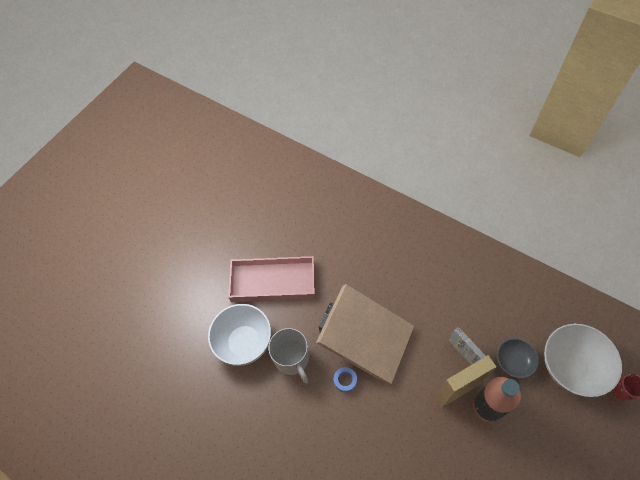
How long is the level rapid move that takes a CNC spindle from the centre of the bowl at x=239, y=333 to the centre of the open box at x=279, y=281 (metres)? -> 0.160
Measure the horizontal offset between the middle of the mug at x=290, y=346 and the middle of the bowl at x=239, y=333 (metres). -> 0.117
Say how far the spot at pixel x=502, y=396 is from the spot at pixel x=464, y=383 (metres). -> 0.071
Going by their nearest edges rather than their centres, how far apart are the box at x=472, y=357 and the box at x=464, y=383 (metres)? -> 0.014
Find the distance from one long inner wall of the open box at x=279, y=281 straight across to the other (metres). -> 0.090
